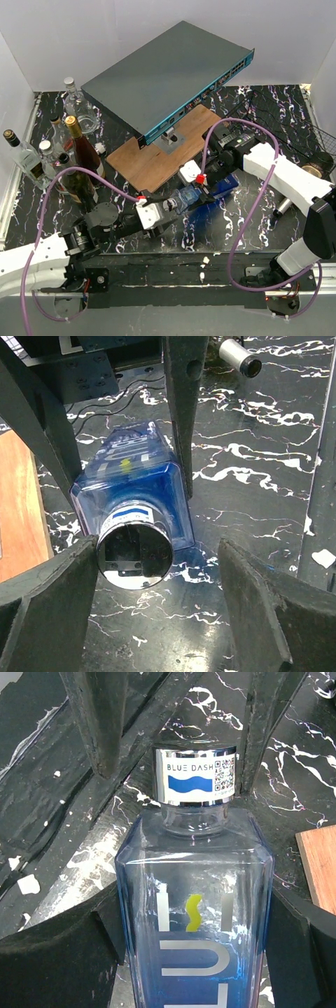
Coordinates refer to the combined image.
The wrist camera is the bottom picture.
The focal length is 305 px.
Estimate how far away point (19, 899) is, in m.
0.290
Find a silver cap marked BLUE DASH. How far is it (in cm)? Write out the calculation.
Pixel: (195, 776)
Edges: (155, 776), (235, 776)
Size in the image = 235 - 155 = 80 px
True size ~ 3.0 cm
Distance = focal length * true size / size in the image = 305 * 3.0 / 80 = 11.4 cm
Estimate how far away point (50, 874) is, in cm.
29.7
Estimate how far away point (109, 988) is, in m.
0.108
